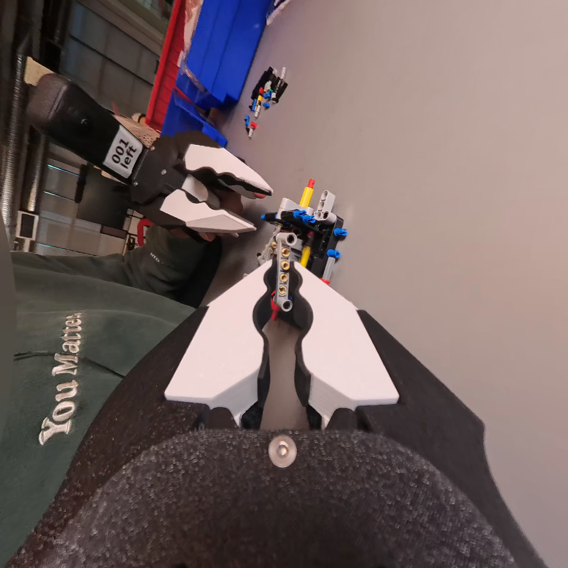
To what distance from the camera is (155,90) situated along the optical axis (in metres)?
0.665

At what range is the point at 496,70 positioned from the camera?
0.116 metres

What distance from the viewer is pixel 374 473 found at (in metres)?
0.046

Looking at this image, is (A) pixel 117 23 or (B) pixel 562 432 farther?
(A) pixel 117 23

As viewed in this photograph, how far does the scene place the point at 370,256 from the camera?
0.499 feet

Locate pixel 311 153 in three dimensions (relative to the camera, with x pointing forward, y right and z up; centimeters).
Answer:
(23.1, 2.6, 12.6)

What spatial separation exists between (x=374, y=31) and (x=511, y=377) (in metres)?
0.263

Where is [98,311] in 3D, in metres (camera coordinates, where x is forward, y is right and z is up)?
(0.277, -0.216, -0.032)

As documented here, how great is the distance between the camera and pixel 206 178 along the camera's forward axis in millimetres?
222

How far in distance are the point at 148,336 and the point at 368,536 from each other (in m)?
0.311

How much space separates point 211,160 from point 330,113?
4.62 inches

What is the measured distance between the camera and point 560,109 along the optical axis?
3.73 inches

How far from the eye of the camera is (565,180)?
0.090 metres

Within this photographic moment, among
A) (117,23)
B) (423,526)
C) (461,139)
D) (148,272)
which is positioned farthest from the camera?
(117,23)

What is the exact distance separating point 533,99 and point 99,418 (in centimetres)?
19.4

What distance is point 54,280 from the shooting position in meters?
0.289

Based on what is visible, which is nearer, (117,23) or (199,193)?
(199,193)
